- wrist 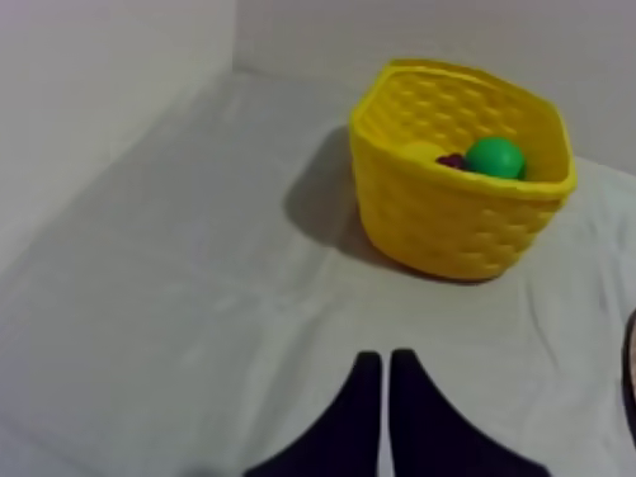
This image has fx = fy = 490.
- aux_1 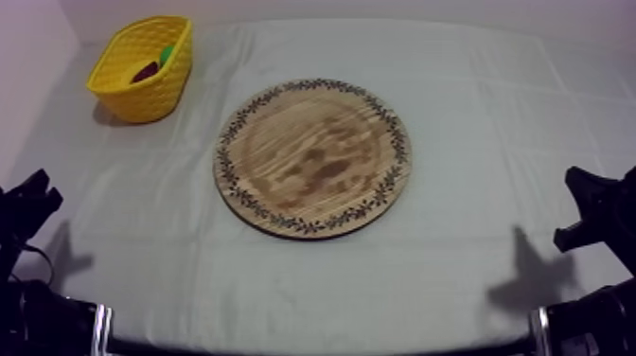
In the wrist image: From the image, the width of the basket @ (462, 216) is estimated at 172 mm.
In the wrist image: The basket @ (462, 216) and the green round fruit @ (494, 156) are 132 mm apart.
